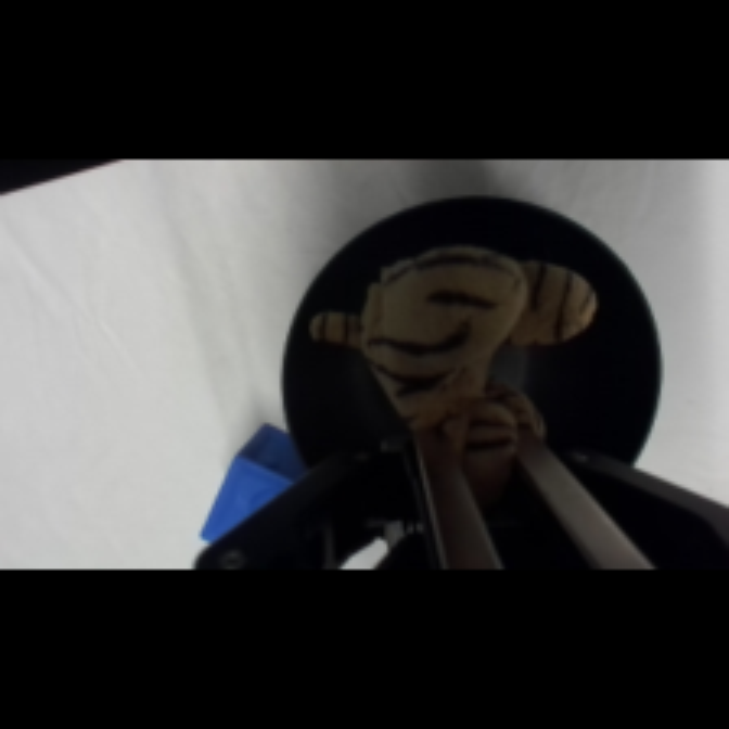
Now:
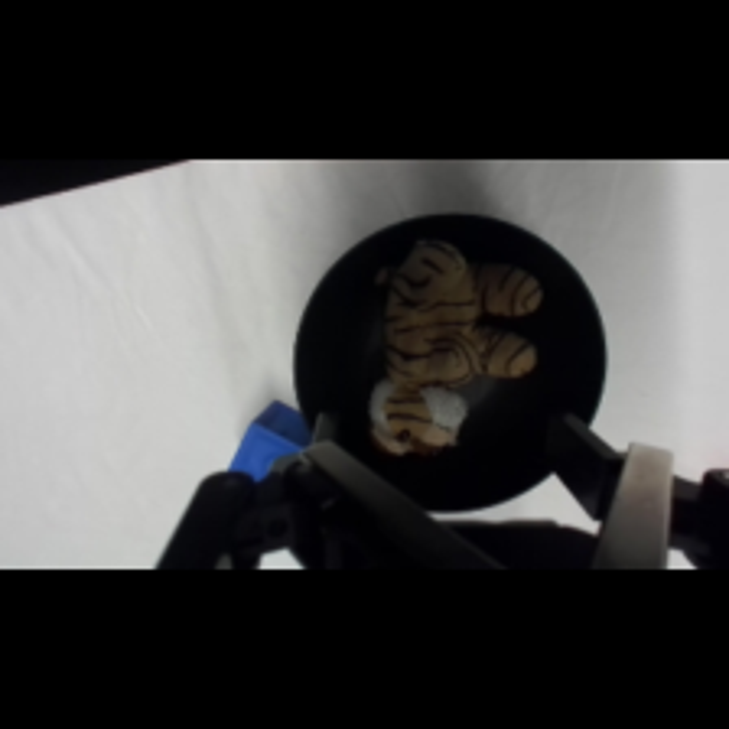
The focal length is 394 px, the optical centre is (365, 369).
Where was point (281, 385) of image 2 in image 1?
[270, 407]
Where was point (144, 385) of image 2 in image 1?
[115, 412]
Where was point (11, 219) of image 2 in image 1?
out of view
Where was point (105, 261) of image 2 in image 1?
[63, 272]
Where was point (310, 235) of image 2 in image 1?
[298, 233]
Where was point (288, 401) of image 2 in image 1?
[279, 424]
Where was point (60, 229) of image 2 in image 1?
[9, 236]
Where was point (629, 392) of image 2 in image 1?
[673, 400]
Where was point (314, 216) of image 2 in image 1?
[301, 211]
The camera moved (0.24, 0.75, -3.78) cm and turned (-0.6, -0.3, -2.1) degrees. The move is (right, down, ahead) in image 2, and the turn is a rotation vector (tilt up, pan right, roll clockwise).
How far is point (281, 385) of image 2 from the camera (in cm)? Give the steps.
Same point in image 1: (270, 407)
Lens distortion: small
Without the rotation = (270, 407) rotated by (0.6, 0.3, 2.1) degrees = (271, 399)
Shift in y = 399 - 385 = 14 px
Pixels from centre = 399 - 369 = 30 px
Depth = (focal length * move down - pixels from centre * move ahead) / shift = (394 * 0.75 - 30 * (-3.78)) / 14 = (295.5 - (-113.4)) / 14 = 408.9 / 14 = 29.2 cm
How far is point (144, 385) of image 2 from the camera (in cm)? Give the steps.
Same point in image 1: (115, 412)
Lens distortion: small
Without the rotation = (115, 412) rotated by (0.6, 0.3, 2.1) degrees = (117, 399)
Shift in x = 117 - 144 = -27 px
Pixels from centre = 117 - 365 = -248 px
Depth = (focal length * move right - pixels from centre * move ahead) / shift = (394 * 0.24 - (-248) * (-3.78)) / (-27) = (94.56 - 937.44) / (-27) = -842.88 / (-27) = 31.2 cm
